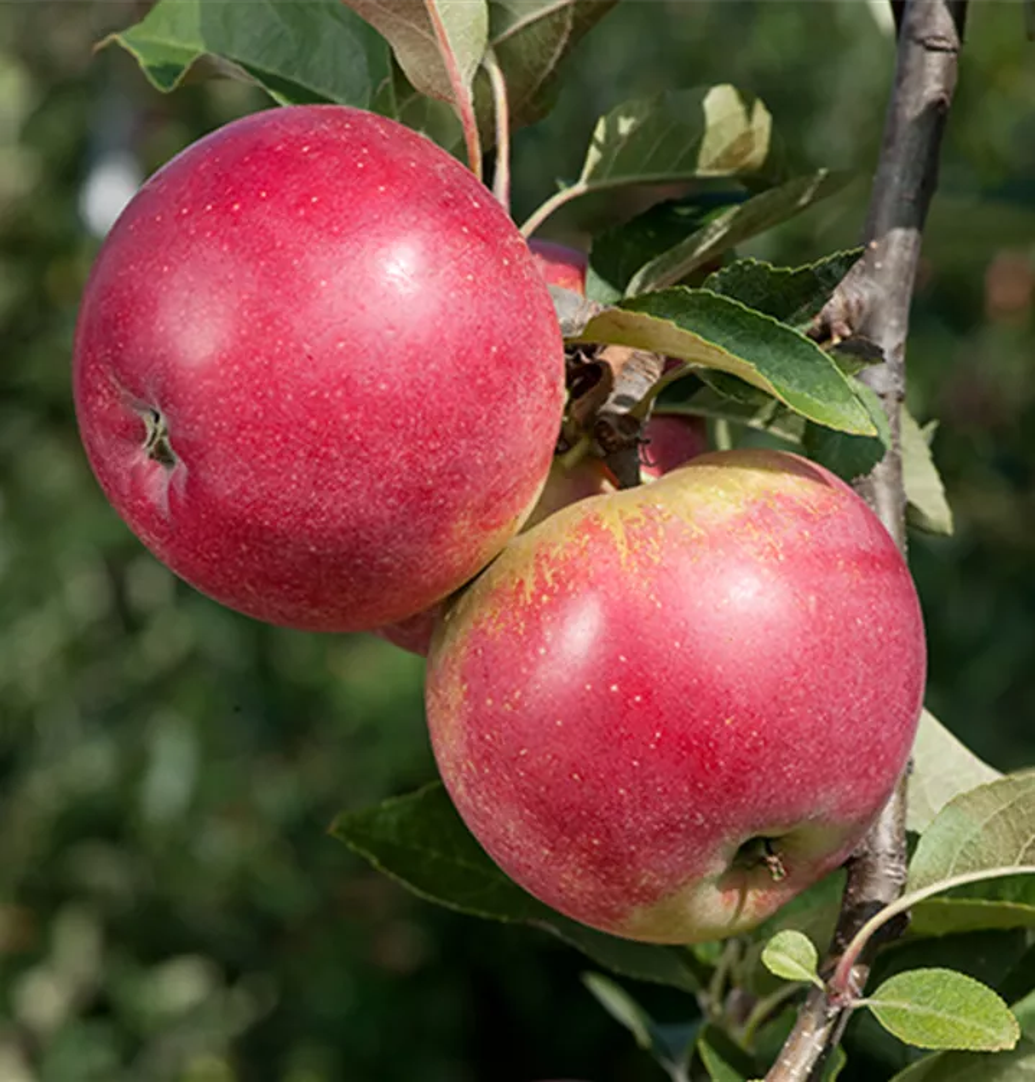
<question>Quick question, how long is the leaf stem seen at (500,129)?</question>
<answer>1.1 inches, roughly.</answer>
<question>How wide must the gripper open to fit around the large red apple seen at (317,370)?</question>
<answer>That'd be about 2.9 inches.</answer>
<question>Which of the large red apple seen at (317,370) or the leaf stem seen at (500,129) is the shorter distance from the camera?</question>
<answer>Closer: the large red apple</answer>
<question>I need to know which of the green leaf seen at (482,886) and the sunlit leaf seen at (735,351) is farther from the camera.</question>
<answer>The green leaf is the farther one.</answer>
